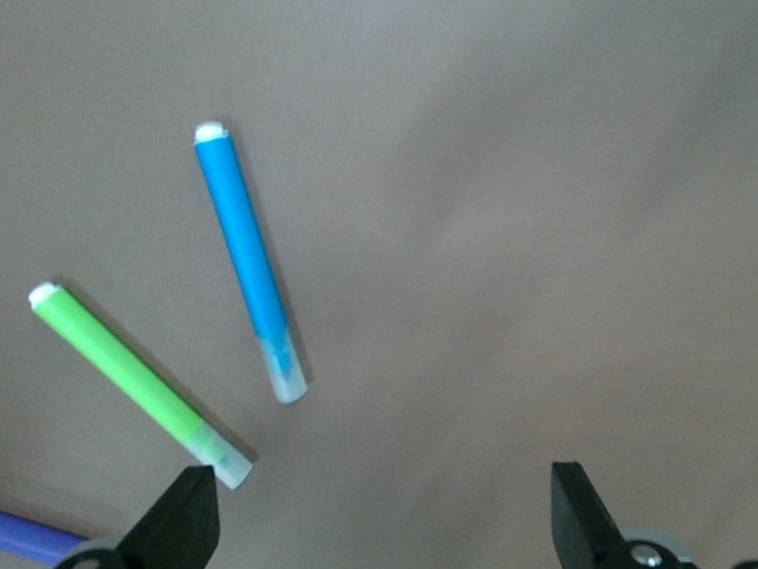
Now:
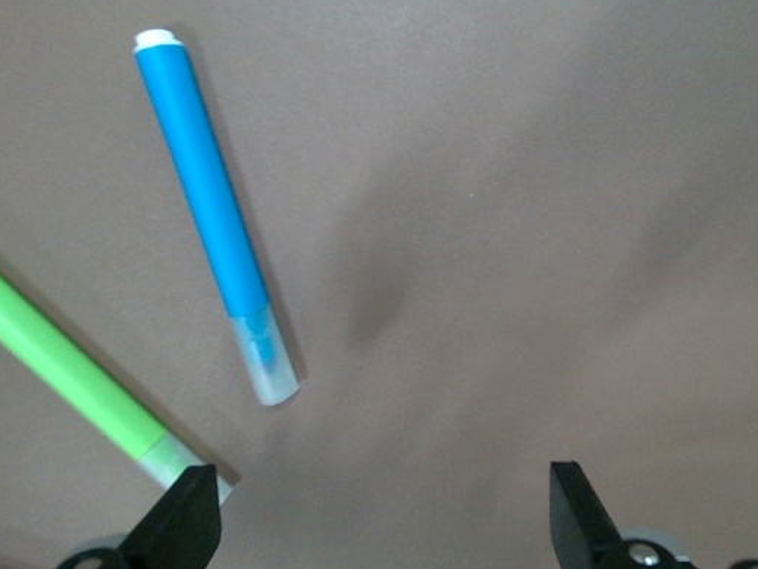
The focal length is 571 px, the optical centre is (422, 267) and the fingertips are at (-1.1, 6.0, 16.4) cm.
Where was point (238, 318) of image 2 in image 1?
[264, 338]
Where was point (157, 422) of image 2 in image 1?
[197, 415]
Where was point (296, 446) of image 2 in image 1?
[305, 434]
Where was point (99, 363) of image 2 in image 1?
[151, 368]
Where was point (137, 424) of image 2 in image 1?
[182, 416]
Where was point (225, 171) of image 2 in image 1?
[257, 228]
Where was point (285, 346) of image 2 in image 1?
[298, 359]
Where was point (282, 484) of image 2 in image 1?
[292, 463]
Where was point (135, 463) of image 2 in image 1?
[181, 445]
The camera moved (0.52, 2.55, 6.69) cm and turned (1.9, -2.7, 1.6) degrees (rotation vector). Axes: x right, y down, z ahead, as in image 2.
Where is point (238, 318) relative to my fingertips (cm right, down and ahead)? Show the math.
In image 1: (264, 338)
Lens distortion: small
Without the rotation = (264, 338) rotated by (-1.9, 2.7, -1.6) degrees = (294, 360)
Disparity in x = 294 - 238 = 56 px
Pixels from centre = 294 - 422 = -128 px
Depth = (focal length * move right - pixels from centre * move ahead) / disparity = (571 * 0.52 - (-128) * 6.69) / 56 = (296.92 - (-856.32)) / 56 = 1153.24 / 56 = 20.6 cm
Right of the camera = (x - centre x) * depth / focal length = (238 - 422) * 20.6 / 571 = -6.6 cm
Down from the camera = (y - centre y) * depth / focal length = (318 - 267) * 20.6 / 571 = 1.8 cm
From the fingertips = (right, down, depth) - fingertips = (-6.6, 1.8, 20.6) - (-1.1, 6.0, 16.4) = (-5.5, -4.2, 4.2) cm
If I closed now, would that point be between the fingertips? no
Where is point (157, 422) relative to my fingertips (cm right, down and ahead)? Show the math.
In image 1: (197, 415)
Lens distortion: small
Without the rotation = (197, 415) rotated by (-1.9, 2.7, -1.6) degrees = (230, 438)
Disparity in x = 230 - 157 = 73 px
Pixels from centre = 230 - 422 = -192 px
Depth = (focal length * move right - pixels from centre * move ahead) / disparity = (571 * 0.52 - (-192) * 6.69) / 73 = (296.92 - (-1284.48)) / 73 = 1581.4 / 73 = 21.7 cm
Right of the camera = (x - centre x) * depth / focal length = (157 - 422) * 21.7 / 571 = -10.1 cm
Down from the camera = (y - centre y) * depth / focal length = (422 - 267) * 21.7 / 571 = 5.9 cm
From the fingertips = (right, down, depth) - fingertips = (-10.1, 5.9, 21.7) - (-1.1, 6.0, 16.4) = (-9.0, -0.1, 5.3) cm
If I closed now, would that point be between the fingertips? no
